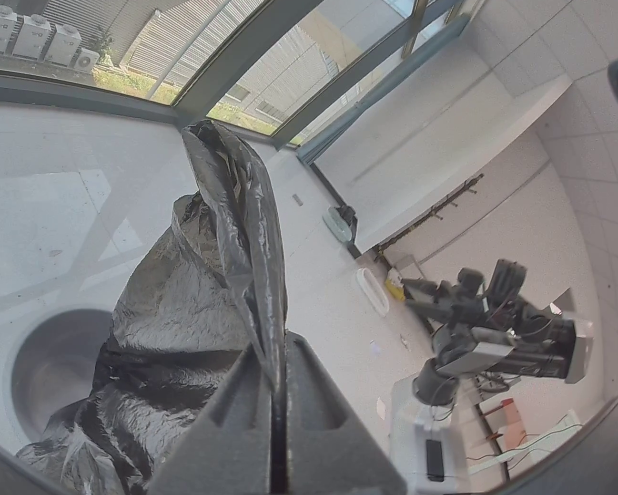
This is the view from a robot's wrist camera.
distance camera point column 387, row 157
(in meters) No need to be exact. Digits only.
2.9
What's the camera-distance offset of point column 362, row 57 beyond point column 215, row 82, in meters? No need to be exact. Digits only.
0.9
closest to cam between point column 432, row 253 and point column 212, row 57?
point column 212, row 57
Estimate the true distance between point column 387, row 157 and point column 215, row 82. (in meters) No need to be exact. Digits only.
2.5
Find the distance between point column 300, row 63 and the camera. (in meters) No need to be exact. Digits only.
1.5
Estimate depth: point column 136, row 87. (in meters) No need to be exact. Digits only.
0.8
